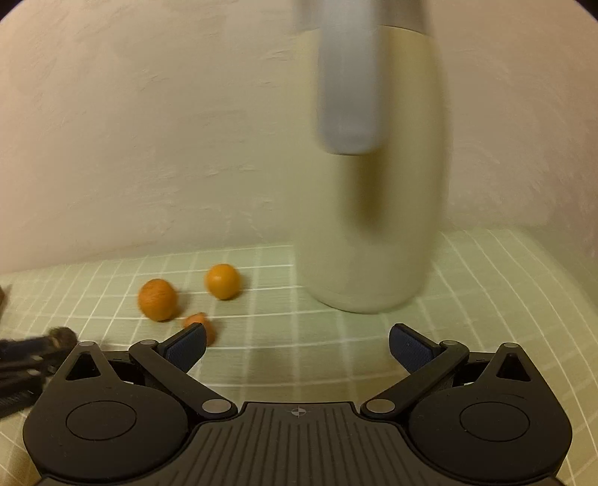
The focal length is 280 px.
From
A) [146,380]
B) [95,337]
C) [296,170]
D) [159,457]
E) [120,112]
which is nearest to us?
[159,457]

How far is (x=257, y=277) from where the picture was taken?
0.275m

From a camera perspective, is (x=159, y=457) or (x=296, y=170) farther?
(x=296, y=170)

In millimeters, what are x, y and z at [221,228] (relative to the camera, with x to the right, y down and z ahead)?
(-96, -38, 330)

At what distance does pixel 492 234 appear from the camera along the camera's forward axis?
30.7 cm

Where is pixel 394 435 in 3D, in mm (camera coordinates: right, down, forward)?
(20, 37, 47)

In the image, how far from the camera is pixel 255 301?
0.248m

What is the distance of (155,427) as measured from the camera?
4.6cm

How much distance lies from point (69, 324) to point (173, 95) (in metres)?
0.275

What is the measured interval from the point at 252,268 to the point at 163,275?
0.103 metres

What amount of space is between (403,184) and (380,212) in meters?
0.023

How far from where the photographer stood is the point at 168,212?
31.3cm

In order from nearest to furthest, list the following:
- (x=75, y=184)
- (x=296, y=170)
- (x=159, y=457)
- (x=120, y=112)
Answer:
(x=159, y=457), (x=296, y=170), (x=120, y=112), (x=75, y=184)

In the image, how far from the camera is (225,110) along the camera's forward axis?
0.251 meters

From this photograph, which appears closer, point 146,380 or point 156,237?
point 146,380

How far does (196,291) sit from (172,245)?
0.112m

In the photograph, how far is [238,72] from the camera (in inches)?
8.96

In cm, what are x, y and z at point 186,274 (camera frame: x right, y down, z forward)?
(-12.3, 1.6, 28.5)

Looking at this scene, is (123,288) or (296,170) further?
(123,288)

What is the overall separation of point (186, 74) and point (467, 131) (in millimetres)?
319

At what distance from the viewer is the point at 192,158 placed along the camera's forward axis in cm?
27.8

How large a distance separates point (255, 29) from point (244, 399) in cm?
32.1

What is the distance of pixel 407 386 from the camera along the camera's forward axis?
2.56 inches
